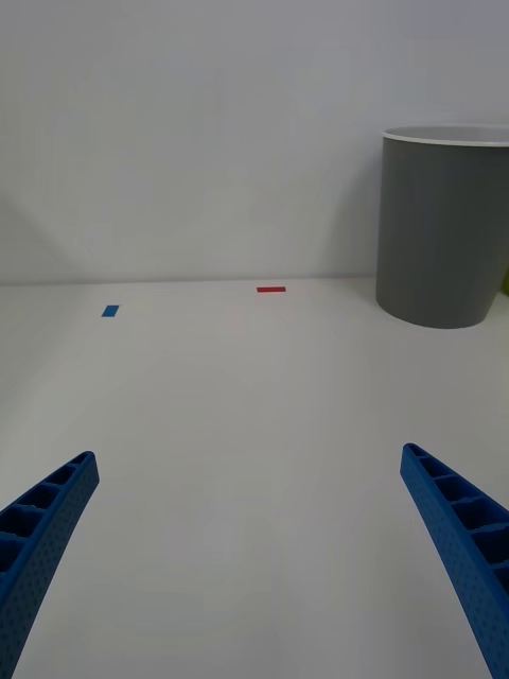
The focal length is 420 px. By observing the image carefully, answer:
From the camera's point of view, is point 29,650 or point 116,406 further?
point 116,406

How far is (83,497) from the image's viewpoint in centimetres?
13.0

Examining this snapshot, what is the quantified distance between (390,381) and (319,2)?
46.9 centimetres

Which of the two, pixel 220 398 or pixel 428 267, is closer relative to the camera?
pixel 220 398

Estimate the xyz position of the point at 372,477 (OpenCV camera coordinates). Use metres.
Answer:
(0.097, 0.111, 0.338)

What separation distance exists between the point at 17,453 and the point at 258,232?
458 millimetres

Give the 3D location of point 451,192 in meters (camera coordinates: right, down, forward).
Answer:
(0.220, -0.165, 0.459)

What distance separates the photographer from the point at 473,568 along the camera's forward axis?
8.9cm

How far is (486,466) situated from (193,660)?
26.7cm

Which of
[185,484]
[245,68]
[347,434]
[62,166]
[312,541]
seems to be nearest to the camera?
[312,541]

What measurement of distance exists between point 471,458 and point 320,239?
422mm

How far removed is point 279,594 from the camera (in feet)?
0.849

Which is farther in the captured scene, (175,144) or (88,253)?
(88,253)

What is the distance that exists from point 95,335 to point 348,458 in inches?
14.47

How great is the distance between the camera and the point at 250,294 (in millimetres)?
662

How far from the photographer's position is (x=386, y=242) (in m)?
0.560

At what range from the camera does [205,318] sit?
1.944 ft

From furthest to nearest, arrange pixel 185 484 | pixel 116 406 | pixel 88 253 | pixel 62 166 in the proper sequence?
pixel 88 253 → pixel 62 166 → pixel 116 406 → pixel 185 484

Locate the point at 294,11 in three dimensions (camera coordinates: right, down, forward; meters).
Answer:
(0.051, -0.410, 0.512)

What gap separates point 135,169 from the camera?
60.7cm

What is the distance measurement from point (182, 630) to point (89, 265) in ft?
1.902

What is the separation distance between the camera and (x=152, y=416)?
41.0 centimetres

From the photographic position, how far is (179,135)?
0.584 m
